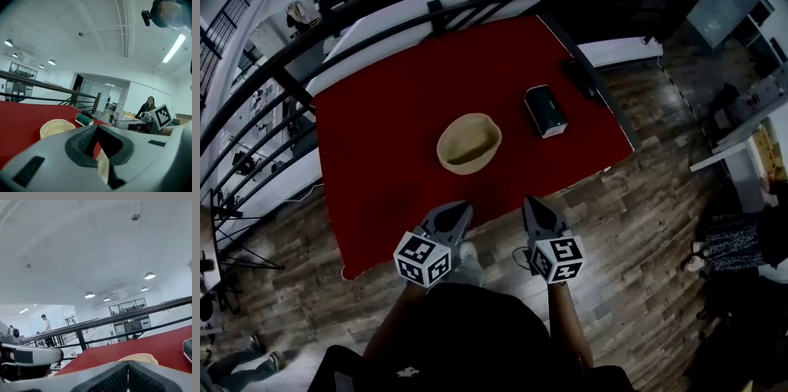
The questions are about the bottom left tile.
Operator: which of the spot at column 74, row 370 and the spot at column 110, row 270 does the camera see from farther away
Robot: The more distant is the spot at column 110, row 270.
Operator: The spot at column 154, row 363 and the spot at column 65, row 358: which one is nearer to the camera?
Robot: the spot at column 154, row 363
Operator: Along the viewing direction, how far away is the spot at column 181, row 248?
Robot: I'd estimate 2.41 metres.
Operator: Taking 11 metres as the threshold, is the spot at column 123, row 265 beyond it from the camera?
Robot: Nope.
